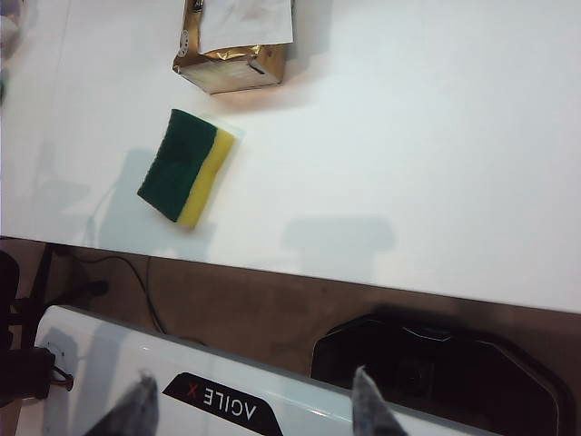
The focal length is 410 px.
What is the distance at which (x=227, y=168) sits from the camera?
419mm

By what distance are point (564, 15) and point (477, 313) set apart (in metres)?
0.83

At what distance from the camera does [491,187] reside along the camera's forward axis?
278 mm

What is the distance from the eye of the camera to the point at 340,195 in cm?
34.1

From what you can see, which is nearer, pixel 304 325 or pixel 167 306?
pixel 304 325

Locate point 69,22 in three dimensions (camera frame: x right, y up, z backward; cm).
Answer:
(-36.0, 30.9, -65.8)

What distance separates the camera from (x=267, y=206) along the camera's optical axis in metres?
0.38

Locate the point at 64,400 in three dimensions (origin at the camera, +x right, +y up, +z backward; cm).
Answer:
(-28.4, -22.6, -50.9)

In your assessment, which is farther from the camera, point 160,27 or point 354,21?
point 160,27

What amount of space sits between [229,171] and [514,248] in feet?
0.87

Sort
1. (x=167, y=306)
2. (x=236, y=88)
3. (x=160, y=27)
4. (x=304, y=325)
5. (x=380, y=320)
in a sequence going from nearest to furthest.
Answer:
(x=236, y=88) < (x=160, y=27) < (x=380, y=320) < (x=304, y=325) < (x=167, y=306)

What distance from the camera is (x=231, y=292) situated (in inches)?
54.93

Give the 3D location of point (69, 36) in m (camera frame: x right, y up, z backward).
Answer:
(-0.356, 0.283, -0.651)

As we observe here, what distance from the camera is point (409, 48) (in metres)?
0.33

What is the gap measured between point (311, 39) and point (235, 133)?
4.55 inches

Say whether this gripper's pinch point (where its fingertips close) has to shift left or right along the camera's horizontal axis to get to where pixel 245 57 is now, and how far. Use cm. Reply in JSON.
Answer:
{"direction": "left", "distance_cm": 3.4}

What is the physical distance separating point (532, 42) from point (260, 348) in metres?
1.18

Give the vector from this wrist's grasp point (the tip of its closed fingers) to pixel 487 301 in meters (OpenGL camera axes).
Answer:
(0.134, -0.018, -0.175)

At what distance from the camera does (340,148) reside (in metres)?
0.35

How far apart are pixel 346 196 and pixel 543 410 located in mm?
751

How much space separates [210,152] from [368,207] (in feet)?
0.55

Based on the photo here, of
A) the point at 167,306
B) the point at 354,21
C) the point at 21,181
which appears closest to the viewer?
the point at 354,21

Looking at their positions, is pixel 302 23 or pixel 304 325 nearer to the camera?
pixel 302 23

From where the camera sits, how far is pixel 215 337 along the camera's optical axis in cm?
140.6

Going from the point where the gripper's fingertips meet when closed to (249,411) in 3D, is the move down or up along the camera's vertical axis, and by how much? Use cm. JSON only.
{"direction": "down", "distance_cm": 13.2}

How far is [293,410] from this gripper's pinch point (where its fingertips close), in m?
0.27

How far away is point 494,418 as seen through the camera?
2.782ft
